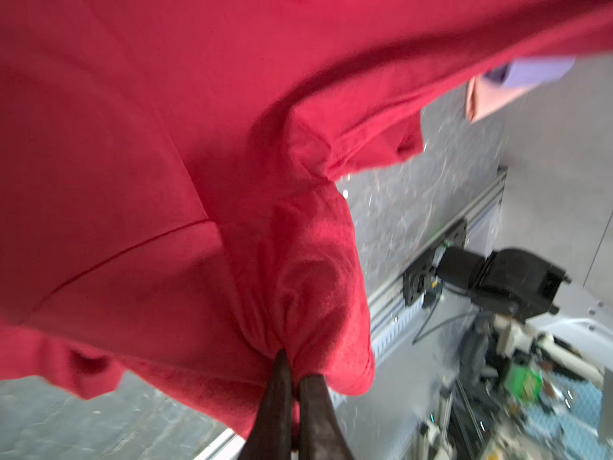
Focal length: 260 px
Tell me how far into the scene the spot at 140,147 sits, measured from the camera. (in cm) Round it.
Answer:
12 centimetres
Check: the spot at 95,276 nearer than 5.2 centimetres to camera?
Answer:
Nope
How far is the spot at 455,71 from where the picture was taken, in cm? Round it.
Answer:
18 centimetres
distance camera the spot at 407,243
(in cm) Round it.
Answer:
39 centimetres
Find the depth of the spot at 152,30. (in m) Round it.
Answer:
0.11 metres
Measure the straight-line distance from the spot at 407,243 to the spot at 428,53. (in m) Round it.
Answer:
0.26 metres
